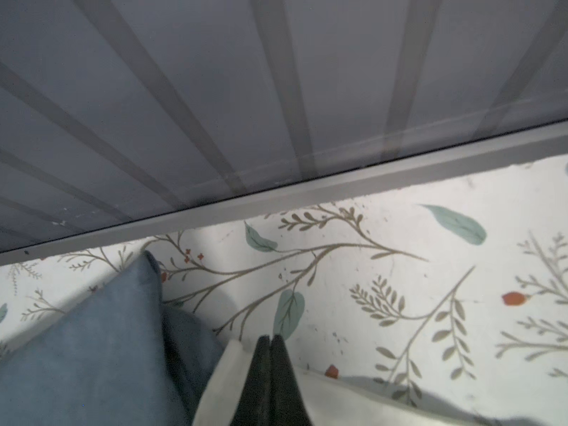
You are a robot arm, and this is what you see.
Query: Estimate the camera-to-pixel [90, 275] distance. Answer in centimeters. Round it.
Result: 17cm
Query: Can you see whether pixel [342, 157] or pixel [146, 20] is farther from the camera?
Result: pixel [342, 157]
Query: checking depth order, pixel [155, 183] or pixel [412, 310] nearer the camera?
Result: pixel [412, 310]
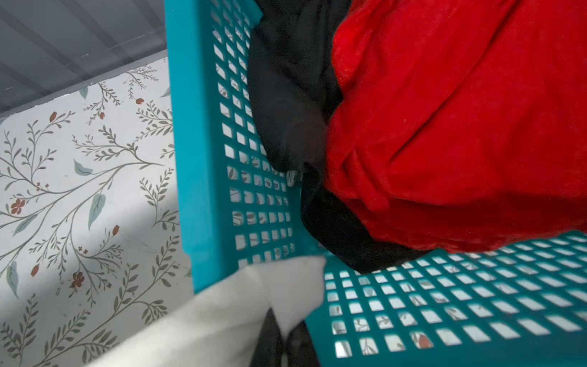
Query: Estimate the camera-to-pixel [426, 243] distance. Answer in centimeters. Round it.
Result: 16cm
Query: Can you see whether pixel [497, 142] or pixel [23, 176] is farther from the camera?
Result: pixel [23, 176]
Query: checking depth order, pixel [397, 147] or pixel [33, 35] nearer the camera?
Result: pixel [397, 147]
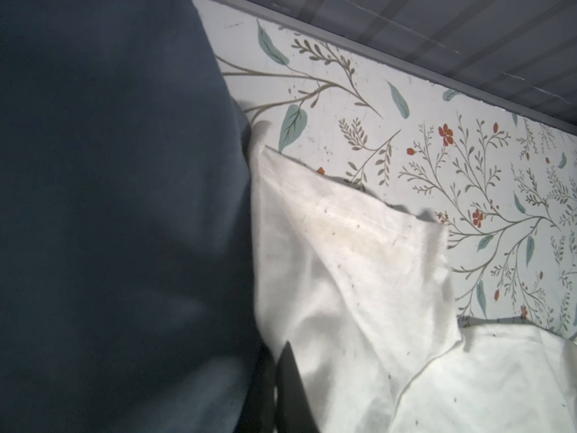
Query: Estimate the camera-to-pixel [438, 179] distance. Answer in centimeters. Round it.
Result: 21cm
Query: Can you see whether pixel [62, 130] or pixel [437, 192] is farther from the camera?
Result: pixel [437, 192]
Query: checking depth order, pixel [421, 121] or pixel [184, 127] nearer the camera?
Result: pixel [184, 127]
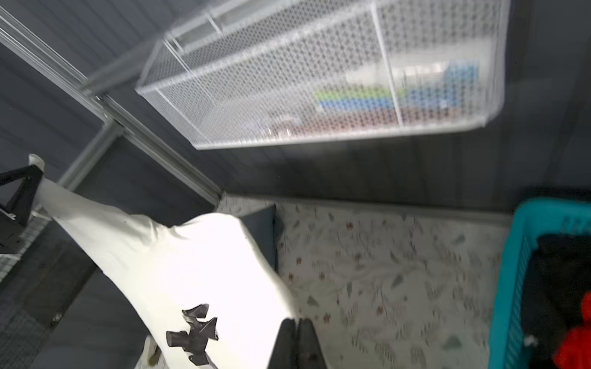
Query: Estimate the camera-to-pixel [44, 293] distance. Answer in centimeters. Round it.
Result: 57cm
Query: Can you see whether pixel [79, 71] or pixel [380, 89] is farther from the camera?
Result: pixel [79, 71]
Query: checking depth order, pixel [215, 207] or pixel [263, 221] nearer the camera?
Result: pixel [263, 221]
